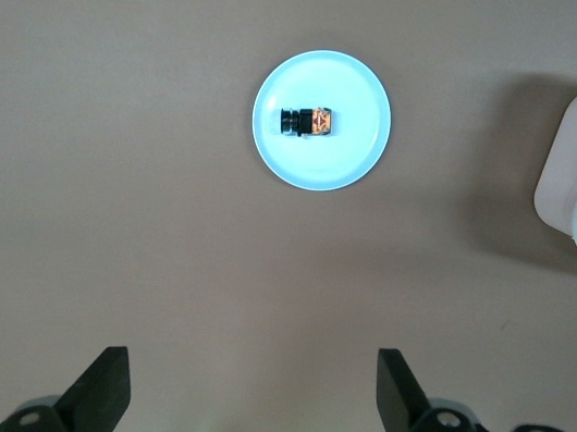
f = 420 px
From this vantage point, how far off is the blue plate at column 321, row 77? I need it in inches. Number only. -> 22.3
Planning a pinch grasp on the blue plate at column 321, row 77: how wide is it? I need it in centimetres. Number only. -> 18.6
